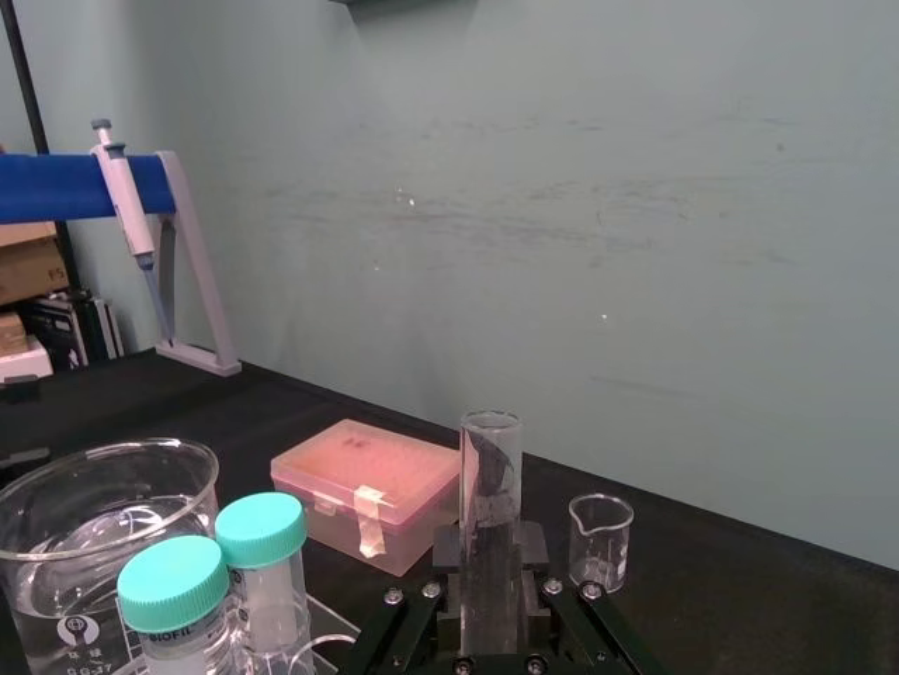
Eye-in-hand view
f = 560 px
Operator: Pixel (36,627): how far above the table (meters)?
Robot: Roughly 0.079 m
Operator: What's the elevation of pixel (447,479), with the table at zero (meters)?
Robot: Roughly 0.048 m
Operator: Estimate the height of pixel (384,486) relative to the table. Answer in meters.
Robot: Roughly 0.054 m
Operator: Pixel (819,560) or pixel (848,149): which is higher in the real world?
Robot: Pixel (848,149)
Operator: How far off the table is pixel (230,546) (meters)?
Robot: Roughly 0.121 m
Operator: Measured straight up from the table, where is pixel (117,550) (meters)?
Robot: Roughly 0.116 m
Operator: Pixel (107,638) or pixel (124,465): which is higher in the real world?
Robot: Pixel (124,465)
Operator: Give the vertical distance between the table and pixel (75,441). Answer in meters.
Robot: Roughly 0.000 m
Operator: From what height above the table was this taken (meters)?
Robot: Roughly 0.258 m
